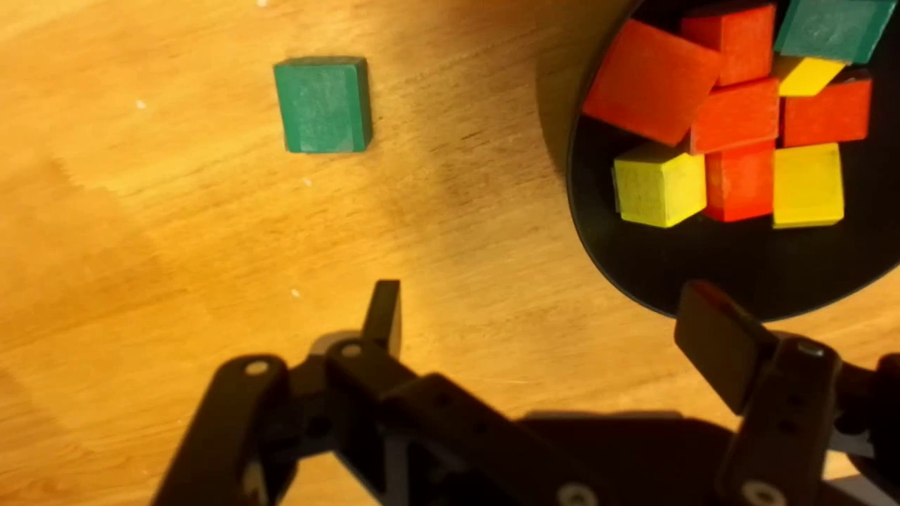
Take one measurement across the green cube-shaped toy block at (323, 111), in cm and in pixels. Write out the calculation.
True span ≈ 4.2 cm
Endpoints: (319, 57), (327, 151)
Apparent span = sqrt((327 - 319)^2 + (151 - 57)^2) = 94 px
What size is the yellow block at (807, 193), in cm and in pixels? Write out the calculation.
True span ≈ 3.9 cm
Endpoints: (805, 146), (810, 226)
Apparent span = sqrt((810 - 805)^2 + (226 - 146)^2) = 80 px
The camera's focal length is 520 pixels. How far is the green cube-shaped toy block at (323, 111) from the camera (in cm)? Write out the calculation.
Depth = focal length * true span / apparent span = 520 * 4.2 / 94 = 23.2 cm
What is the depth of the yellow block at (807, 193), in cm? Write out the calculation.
Depth = focal length * true span / apparent span = 520 * 3.9 / 80 = 25.4 cm
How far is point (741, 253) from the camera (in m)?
0.272
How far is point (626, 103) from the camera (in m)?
0.220
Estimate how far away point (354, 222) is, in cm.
29.4
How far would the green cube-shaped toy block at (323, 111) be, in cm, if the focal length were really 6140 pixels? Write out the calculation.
Depth = focal length * true span / apparent span = 6140 * 4.2 / 94 = 274.3 cm
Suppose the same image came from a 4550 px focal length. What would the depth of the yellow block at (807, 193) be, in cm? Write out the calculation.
Depth = focal length * true span / apparent span = 4550 * 3.9 / 80 = 221.8 cm
